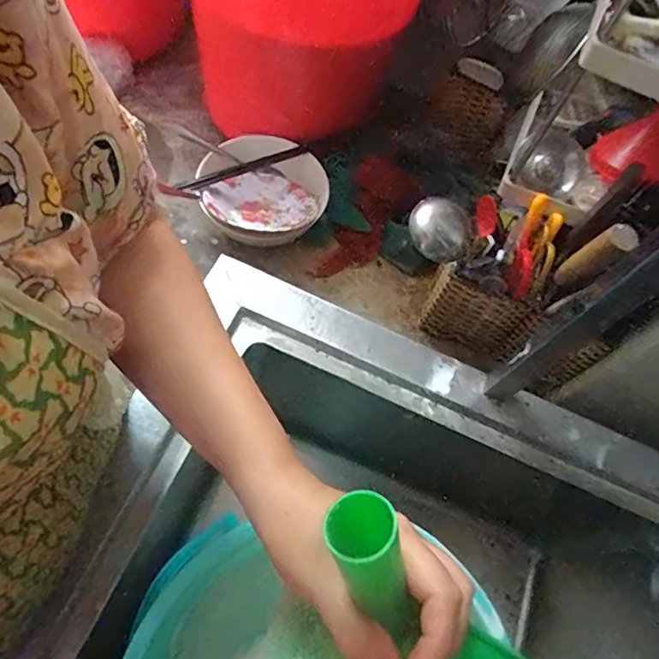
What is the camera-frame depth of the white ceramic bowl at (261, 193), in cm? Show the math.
Edge pixels: (201, 194), (329, 194)
True span parallel to the image plane ≈ 17.6 cm
Span in the image = 329 − 201 = 128 px
Focal length ≈ 530 px
Distance from the camera = focal length × true span / span in the image = 530 × 17.6 / 128 = 72.9 cm
